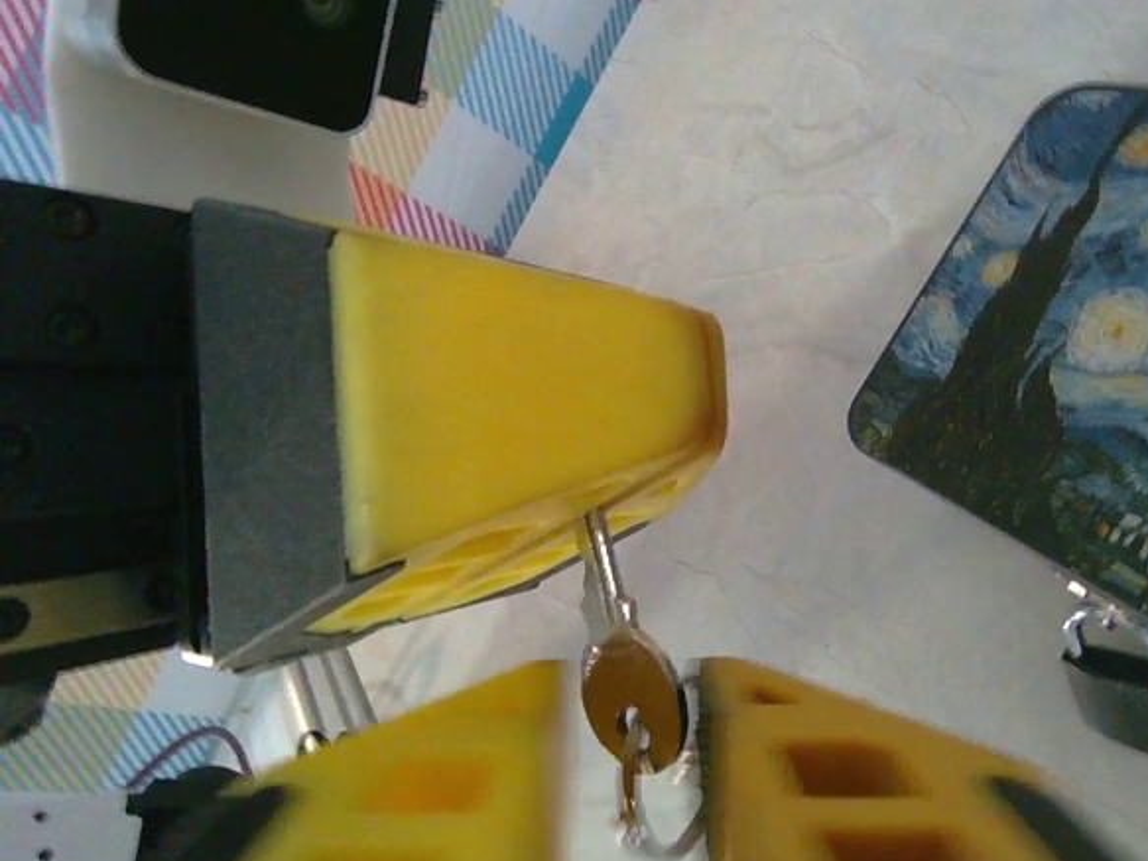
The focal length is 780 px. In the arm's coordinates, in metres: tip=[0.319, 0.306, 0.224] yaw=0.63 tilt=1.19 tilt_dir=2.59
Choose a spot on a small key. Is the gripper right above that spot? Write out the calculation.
Small key: pixel (633, 682)
Where the gripper would land: (633, 702)
Offset right in the picture: about 0.006 m
Offset up in the picture: about 0.000 m
Picture right, in the arm's axes = (cos(yaw), sin(yaw)) = (cos(0.63), sin(0.63)) = (0.808, 0.589)
Picture up, in the arm's axes = (-sin(yaw), cos(yaw)) = (-0.589, 0.808)
Move = offset right * picture right + offset up * picture up = 0.006 * (0.808, 0.589) + 0.000 * (-0.589, 0.808) = (0.005, 0.004) m
Goal = tip + move = (0.319, 0.306) + (0.005, 0.004) = (0.324, 0.310) m
Distance to move = sqrt(0.005^2 + 0.004^2) = 0.006 m
Lined up (within 0.02 m)? 0.006 < 0.02, so yes
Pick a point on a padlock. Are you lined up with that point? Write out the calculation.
Padlock: pixel (1139, 702)
Where the gripper would land: (633, 702)
Offset right in the picture: about 0.016 m
Offset up in the picture: about 0.025 m
Picture right, in the arm's axes = (cos(yaw), sin(yaw)) = (cos(0.63), sin(0.63)) = (0.808, 0.589)
Picture up, in the arm's axes = (-sin(yaw), cos(yaw)) = (-0.589, 0.808)
Move = offset right * picture right + offset up * picture up = 0.016 * (0.808, 0.589) + 0.025 * (-0.589, 0.808) = (-0.002, 0.030) m
Goal = tip + move = (0.319, 0.306) + (-0.002, 0.030) = (0.317, 0.336) m
Distance to move = sqrt((-0.002)^2 + 0.030^2) = 0.030 m
Lined up (within 0.02 m)? 0.030 >= 0.02, so no
